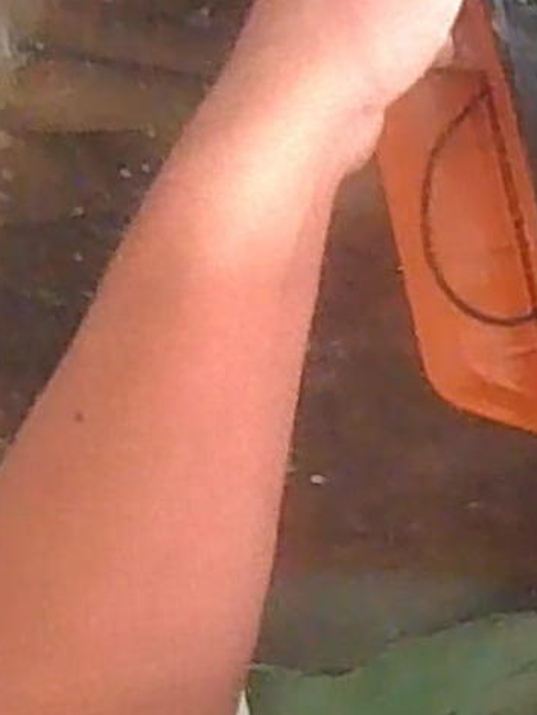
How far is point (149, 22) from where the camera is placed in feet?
1.43

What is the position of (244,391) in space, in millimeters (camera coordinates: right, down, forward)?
(-7, 9, 315)

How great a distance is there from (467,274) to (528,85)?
0.09m

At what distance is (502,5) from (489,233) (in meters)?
0.10

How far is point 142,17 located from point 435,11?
6.43 inches

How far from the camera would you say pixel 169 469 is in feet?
0.99

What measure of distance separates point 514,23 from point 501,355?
12.7cm

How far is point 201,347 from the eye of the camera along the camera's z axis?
0.30 m

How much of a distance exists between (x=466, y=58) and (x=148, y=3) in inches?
5.04

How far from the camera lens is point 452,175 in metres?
0.43

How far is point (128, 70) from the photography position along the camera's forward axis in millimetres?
438

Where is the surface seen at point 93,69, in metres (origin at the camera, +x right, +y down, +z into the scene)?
(-0.069, -0.115, 0.438)

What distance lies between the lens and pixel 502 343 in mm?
429

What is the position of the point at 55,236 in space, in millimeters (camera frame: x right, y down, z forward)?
(-85, -49, 445)

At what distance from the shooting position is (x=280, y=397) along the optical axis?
0.33 metres

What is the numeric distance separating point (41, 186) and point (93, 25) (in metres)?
0.07

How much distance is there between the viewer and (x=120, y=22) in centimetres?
43.6

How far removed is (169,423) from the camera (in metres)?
0.30
